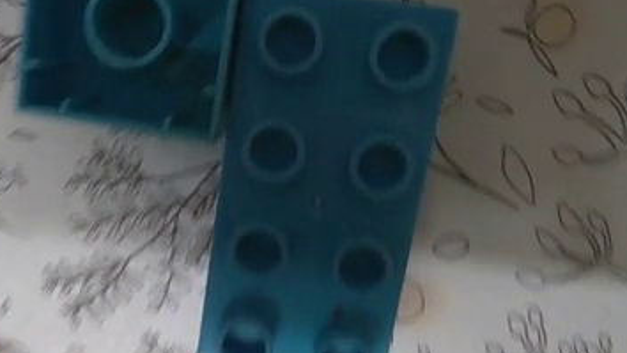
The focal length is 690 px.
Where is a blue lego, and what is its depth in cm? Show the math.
Position in the image: (339, 75)
Edges: (222, 175), (418, 201)
Apparent span = sqrt((418 - 222)^2 + (201 - 175)^2) = 198 px
Actual span: about 3.0 cm
Depth = focal length * actual span / apparent span = 690 * 3.0 / 198 = 10.5 cm
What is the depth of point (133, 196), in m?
0.13
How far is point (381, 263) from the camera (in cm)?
10.8
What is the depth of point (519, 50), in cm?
11.8
